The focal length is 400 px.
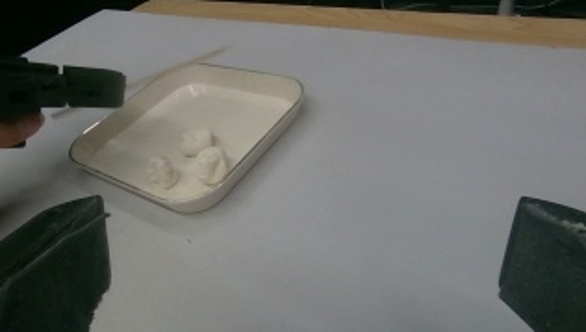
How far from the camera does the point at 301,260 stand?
0.216 metres

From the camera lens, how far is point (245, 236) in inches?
9.24

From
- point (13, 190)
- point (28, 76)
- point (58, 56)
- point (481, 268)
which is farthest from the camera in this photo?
point (58, 56)

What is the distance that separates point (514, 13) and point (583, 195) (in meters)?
1.708

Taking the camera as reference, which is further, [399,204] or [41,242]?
[399,204]

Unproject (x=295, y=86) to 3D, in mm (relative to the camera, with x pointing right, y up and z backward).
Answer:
(1, 62, -322)

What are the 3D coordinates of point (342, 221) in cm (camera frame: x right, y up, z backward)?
(2.8, -3.2, -23.3)

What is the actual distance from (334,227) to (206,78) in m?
0.212

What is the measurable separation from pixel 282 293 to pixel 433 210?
9.6 cm

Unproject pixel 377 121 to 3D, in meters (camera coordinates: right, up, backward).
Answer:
(0.060, 0.032, -0.299)

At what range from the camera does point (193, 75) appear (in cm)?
37.9

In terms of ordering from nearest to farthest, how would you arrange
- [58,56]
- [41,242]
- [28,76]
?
[41,242] → [28,76] → [58,56]

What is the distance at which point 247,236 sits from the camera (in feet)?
0.769

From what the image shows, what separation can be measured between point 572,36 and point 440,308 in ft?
1.061

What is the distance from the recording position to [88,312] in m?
0.073

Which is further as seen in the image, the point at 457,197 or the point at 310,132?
the point at 310,132

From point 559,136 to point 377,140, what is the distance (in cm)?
10.8

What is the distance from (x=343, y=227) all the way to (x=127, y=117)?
0.221 m

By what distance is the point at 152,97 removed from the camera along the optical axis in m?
0.363

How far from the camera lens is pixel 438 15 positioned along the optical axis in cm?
46.2

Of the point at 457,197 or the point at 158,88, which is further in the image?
the point at 158,88

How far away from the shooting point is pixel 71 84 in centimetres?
25.4

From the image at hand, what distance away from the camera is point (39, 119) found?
247 mm
